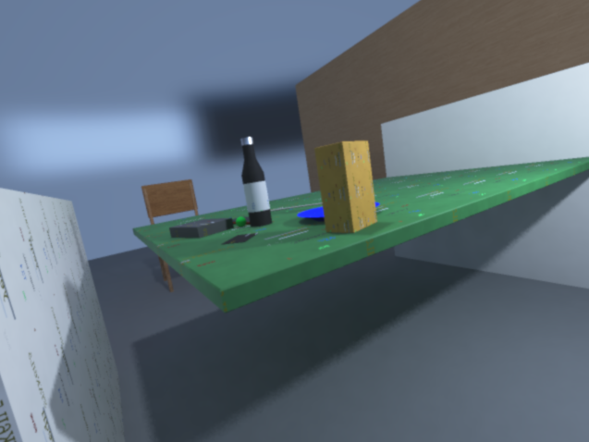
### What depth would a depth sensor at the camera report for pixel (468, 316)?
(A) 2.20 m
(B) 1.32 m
B

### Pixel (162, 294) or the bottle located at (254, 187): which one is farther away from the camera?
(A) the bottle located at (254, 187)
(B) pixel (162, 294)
B

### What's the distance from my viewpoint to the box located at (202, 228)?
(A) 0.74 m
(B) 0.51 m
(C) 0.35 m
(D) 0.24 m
A

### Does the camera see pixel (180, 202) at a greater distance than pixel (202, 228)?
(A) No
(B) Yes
B

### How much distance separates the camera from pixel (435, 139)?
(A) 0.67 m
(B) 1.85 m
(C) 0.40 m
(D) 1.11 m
B

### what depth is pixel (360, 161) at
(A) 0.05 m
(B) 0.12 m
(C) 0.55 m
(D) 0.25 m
C

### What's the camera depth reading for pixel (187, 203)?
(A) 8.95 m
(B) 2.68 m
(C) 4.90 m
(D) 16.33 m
B

